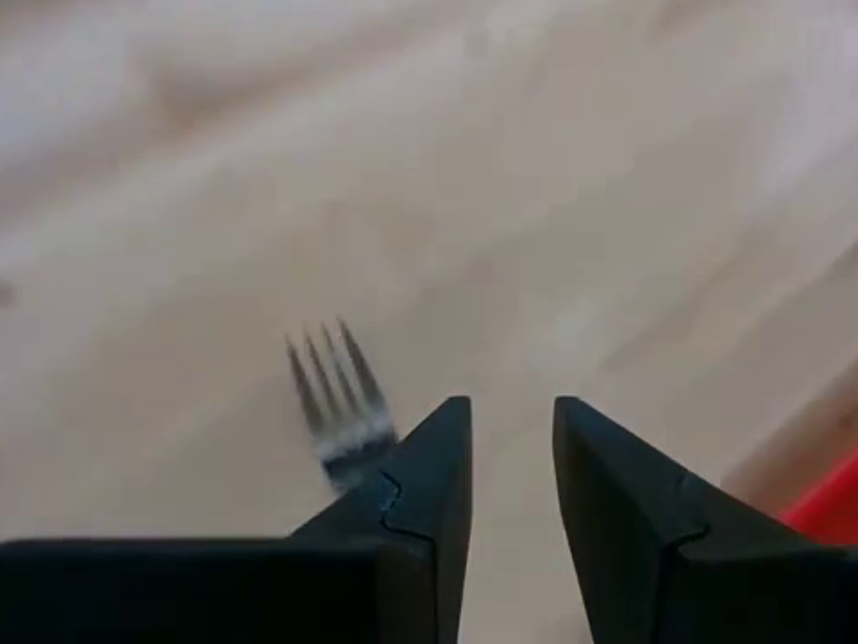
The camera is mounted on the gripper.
The left/right gap between the gripper fingers and the fork near (349, 419) measures 0.058 m to the left.
The camera's distance to the fork near (349, 419) comes out to 0.234 m.
